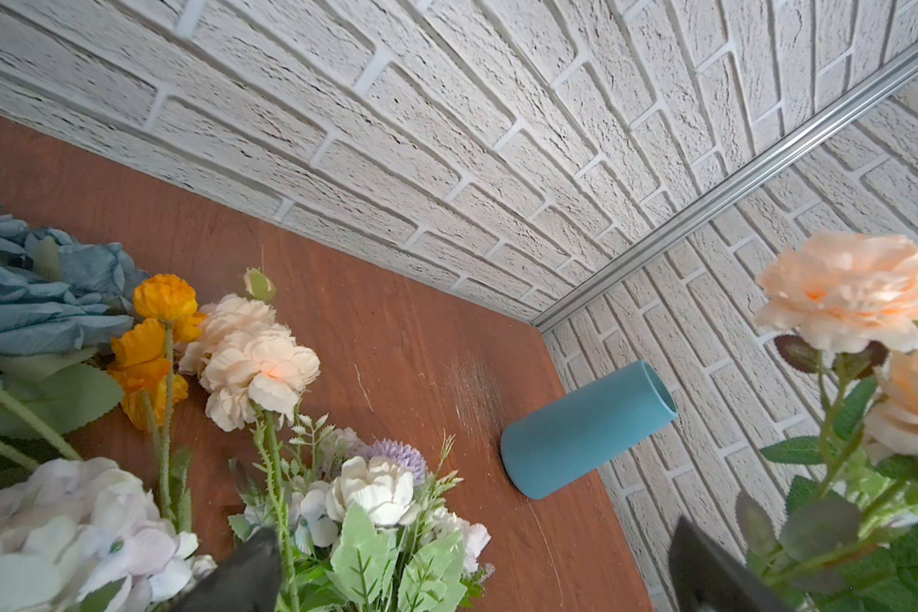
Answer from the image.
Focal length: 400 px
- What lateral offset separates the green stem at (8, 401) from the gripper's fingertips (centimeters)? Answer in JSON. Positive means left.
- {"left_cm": 20.9}
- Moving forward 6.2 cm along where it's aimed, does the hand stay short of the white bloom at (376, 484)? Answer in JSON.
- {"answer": true}
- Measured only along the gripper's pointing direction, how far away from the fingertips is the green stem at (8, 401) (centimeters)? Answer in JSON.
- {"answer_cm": 8.4}
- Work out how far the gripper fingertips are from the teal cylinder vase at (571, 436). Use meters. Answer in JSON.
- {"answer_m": 0.407}
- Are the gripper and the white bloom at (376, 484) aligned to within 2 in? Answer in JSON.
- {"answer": false}
